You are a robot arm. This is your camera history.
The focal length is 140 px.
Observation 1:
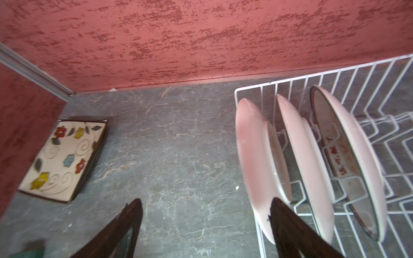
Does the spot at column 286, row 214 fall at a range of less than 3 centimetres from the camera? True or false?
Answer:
False
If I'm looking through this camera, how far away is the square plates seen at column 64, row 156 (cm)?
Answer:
43.0 centimetres.
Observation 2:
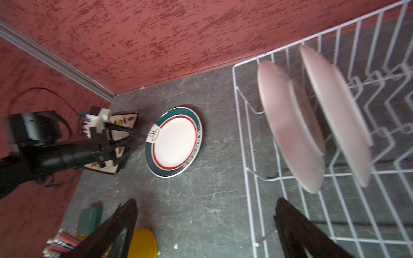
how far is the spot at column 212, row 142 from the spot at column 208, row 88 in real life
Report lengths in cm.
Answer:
About 17.4 centimetres apart.
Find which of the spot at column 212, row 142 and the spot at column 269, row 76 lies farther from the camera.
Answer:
Farther: the spot at column 212, row 142
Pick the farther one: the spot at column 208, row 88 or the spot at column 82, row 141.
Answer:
The spot at column 208, row 88 is further.
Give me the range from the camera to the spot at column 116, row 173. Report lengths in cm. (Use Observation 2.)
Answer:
I'd say 47.0 centimetres.
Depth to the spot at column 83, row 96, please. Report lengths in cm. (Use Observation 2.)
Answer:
Roughly 66.5 centimetres from the viewpoint.
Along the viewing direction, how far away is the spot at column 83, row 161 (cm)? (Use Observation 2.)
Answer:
32.5 centimetres, roughly.
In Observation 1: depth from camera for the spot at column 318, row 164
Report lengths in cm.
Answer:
I'd say 15.6 centimetres.
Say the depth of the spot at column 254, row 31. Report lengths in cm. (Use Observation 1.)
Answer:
About 33.2 centimetres.
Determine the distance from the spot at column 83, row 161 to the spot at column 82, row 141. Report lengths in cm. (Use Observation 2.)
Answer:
Somewhere around 4.5 centimetres.
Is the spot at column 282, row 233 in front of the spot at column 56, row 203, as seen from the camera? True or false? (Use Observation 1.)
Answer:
True
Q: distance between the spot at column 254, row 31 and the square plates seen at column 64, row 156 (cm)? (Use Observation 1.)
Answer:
About 61.0 centimetres apart.
